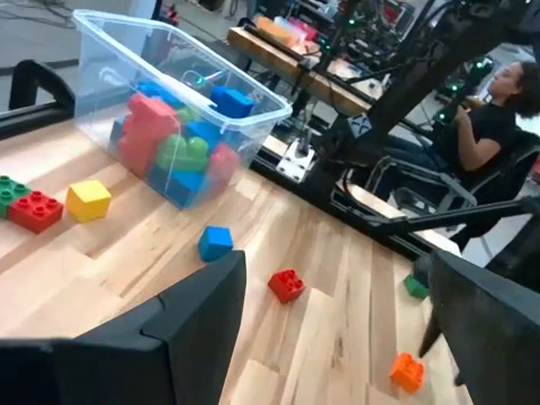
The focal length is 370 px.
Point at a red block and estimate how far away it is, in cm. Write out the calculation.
Position in the image: (287, 286)
Edges: (277, 273), (295, 297)
Apparent size = √((295 - 277)² + (297 - 273)²) = 30 px
Physical size ≈ 3.6 cm
Distance = focal length · physical size / apparent size = 370 · 3.6 / 30 = 44.4 cm
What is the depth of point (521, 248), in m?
0.370
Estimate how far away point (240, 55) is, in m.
1.628
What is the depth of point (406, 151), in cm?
197.2
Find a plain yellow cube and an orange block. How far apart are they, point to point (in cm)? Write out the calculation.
Plain yellow cube: at (87, 196), depth ≈ 37.6 cm
Orange block: at (407, 370), depth ≈ 42.1 cm
Gap across the image ≈ 39.9 cm
Depth gap = 42.1 - 37.6 = 4.5 cm
Distance = √(gap across the image² + depth gap²) = √(39.9² + 4.5²) = 40.2 cm
